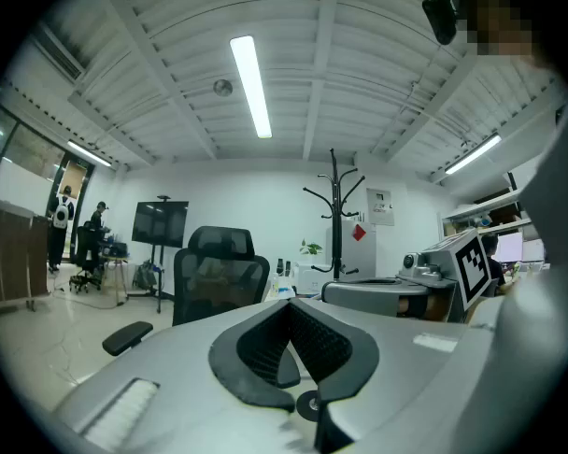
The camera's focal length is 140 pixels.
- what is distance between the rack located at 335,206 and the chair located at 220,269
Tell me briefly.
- Somewhere around 0.70m.
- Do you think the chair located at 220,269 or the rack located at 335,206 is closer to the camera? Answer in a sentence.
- It looks like the chair is nearer.
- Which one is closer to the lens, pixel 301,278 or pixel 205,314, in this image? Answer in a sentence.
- I'd say pixel 205,314.
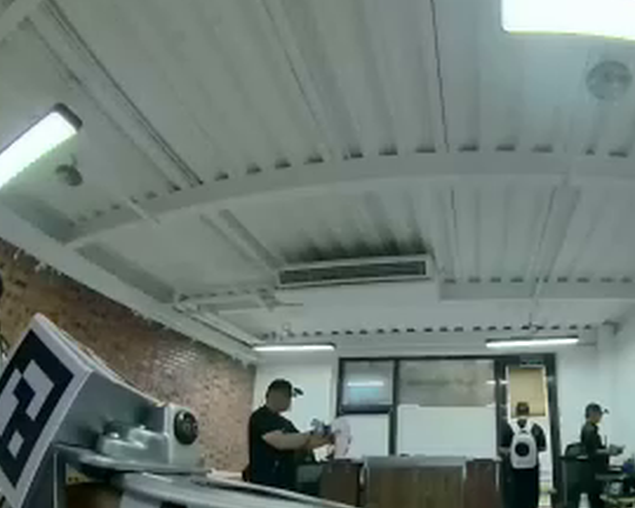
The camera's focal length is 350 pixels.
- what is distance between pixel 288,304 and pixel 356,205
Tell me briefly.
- Somewhere around 1.51m.
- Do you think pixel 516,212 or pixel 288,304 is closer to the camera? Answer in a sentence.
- It looks like pixel 516,212 is nearer.
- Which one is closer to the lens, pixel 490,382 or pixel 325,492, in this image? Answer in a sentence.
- I'd say pixel 325,492.
